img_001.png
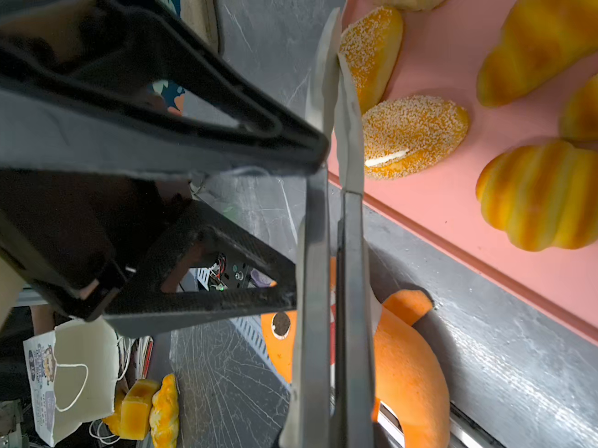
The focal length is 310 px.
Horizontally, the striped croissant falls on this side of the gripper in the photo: right
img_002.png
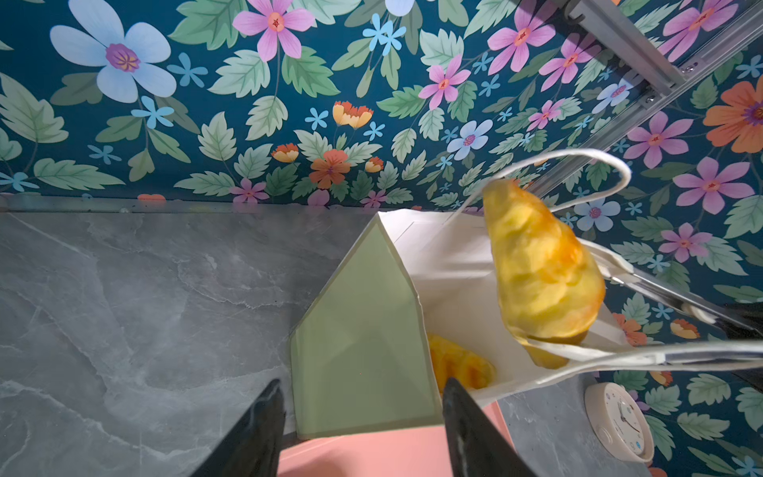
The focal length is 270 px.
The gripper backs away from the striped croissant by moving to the left.
